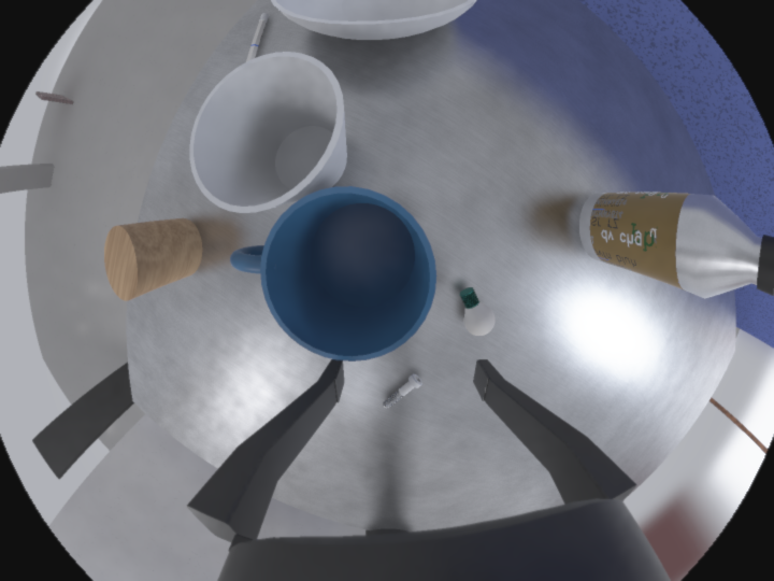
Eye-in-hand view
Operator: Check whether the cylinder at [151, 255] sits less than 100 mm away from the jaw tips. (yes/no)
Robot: No
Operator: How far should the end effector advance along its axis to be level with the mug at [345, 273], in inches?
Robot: 3.2
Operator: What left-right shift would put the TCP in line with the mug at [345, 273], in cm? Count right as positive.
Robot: -4.3
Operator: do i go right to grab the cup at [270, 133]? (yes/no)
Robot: No
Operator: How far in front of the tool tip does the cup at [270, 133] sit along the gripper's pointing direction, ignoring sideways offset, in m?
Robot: 0.059
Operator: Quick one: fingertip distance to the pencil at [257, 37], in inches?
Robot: 11.5
